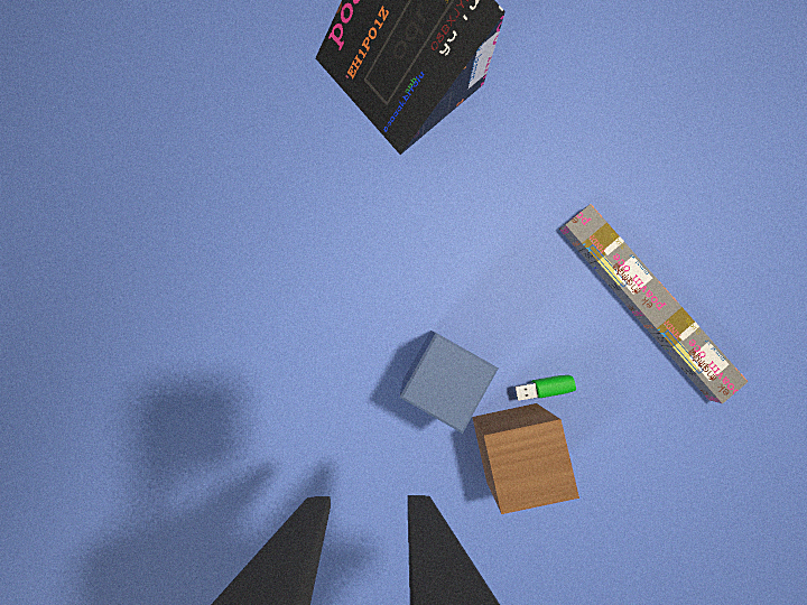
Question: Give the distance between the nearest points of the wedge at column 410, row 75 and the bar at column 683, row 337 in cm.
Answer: 10.1

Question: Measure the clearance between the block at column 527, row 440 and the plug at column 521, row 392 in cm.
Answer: 0.5

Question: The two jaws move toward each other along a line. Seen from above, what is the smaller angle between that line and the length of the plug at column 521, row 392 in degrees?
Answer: 10

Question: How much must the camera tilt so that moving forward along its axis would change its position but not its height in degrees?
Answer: 87

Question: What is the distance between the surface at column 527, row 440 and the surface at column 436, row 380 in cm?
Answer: 5.9

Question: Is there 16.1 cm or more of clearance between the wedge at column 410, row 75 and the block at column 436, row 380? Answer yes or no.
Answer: no

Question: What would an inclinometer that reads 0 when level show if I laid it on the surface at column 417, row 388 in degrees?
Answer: 0

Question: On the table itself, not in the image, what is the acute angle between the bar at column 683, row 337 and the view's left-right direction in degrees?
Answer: 50

